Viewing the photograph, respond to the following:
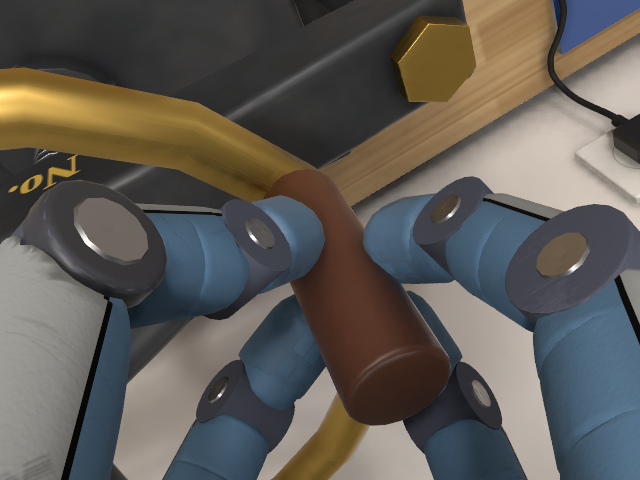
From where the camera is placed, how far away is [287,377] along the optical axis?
13.1 centimetres

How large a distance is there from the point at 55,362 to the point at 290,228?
62 millimetres

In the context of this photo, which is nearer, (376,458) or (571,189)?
(376,458)

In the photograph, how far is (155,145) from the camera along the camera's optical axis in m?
0.135

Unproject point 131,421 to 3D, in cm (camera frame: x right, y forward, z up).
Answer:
(-18.5, 58.6, -17.9)

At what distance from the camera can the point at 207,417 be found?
129mm

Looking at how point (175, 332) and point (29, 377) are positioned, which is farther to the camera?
point (175, 332)

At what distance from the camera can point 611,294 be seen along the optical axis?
0.066 m

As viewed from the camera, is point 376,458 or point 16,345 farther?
point 376,458

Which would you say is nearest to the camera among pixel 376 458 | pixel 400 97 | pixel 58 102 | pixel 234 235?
pixel 234 235

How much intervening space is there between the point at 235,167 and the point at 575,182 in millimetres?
476

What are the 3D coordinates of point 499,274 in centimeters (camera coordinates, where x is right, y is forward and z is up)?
(2.6, 8.6, -0.5)

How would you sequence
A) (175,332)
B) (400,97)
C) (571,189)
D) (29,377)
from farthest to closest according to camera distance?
1. (571,189)
2. (400,97)
3. (175,332)
4. (29,377)

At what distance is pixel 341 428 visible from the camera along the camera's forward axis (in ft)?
0.760

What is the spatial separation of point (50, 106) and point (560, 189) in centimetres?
50.7

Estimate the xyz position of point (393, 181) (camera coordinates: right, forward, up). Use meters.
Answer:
(0.081, 0.653, 0.064)

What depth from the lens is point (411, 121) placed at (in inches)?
23.20

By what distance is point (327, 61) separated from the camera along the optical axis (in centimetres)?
24.9

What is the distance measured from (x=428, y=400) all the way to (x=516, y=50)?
538 mm

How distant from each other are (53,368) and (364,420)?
7.0cm

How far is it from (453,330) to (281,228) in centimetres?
41.2

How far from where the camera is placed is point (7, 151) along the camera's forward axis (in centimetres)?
34.4

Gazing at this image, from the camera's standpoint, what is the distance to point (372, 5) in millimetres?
265
